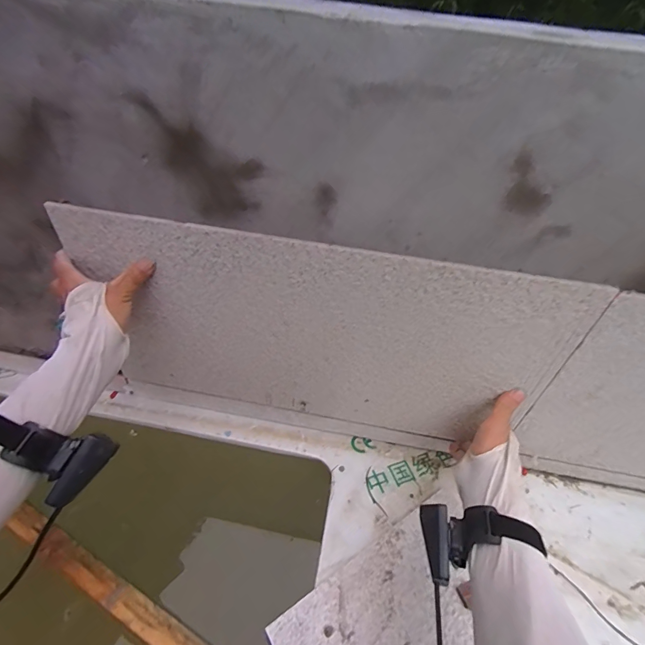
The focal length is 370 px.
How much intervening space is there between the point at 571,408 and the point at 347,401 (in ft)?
0.977

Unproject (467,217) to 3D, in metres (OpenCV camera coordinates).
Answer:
(0.146, -0.105, 0.372)

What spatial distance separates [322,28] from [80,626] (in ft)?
2.144

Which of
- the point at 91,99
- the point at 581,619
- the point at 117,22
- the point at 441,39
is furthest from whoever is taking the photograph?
the point at 581,619

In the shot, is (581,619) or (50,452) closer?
(50,452)

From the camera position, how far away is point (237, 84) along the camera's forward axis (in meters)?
0.333

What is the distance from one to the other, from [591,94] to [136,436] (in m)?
0.718

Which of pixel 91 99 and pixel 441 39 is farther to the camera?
pixel 91 99

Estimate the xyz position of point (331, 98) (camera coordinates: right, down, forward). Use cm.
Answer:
(0.8, -19.4, 32.3)

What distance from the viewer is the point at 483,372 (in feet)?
1.514

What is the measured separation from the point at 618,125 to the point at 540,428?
0.390 metres

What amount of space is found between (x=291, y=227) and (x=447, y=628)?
497 mm

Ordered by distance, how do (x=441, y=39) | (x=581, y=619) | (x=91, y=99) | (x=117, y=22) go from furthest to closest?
(x=581, y=619), (x=91, y=99), (x=117, y=22), (x=441, y=39)

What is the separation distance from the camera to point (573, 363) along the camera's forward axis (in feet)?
1.443

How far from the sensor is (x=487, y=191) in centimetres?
35.3

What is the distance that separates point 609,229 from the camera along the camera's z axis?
1.154ft

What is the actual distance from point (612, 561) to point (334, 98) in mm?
676

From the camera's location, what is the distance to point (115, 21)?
0.323m

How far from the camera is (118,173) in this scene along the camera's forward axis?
16.40 inches

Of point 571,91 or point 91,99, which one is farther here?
point 91,99

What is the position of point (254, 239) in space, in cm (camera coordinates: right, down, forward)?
(-7.2, -8.8, 39.3)

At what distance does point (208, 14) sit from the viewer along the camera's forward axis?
1.003ft

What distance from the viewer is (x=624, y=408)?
1.562 feet
